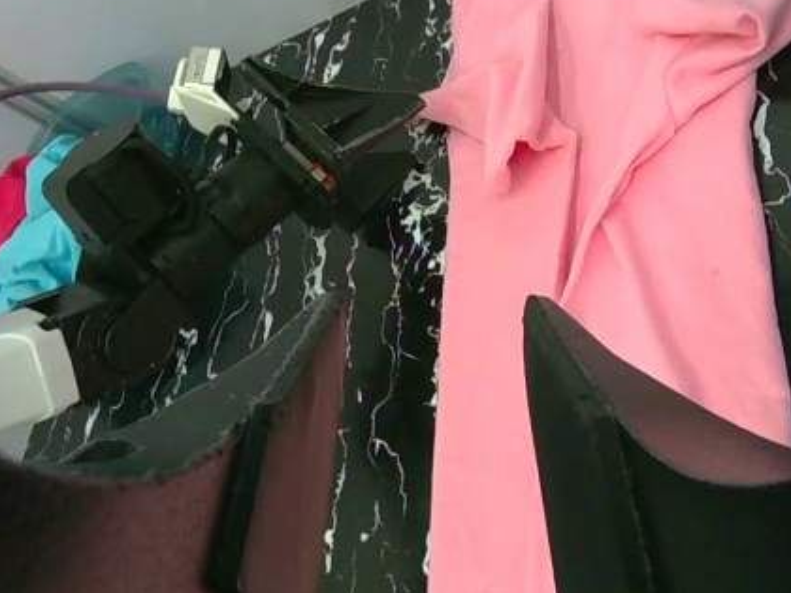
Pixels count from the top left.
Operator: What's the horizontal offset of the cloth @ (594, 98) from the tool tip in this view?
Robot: 10.8 cm right to line up with the cloth @ (594, 98).
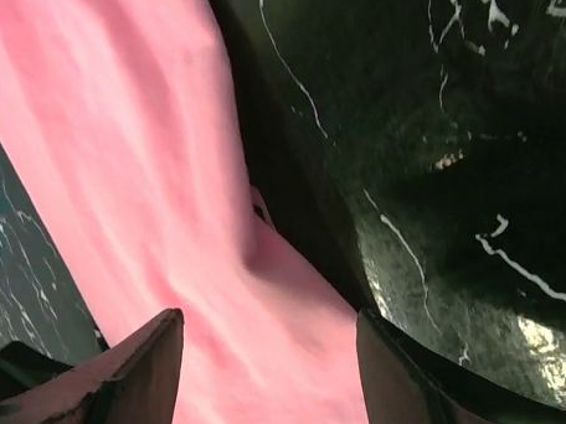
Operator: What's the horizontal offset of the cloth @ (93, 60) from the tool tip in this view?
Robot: 7.8 cm left to line up with the cloth @ (93, 60).
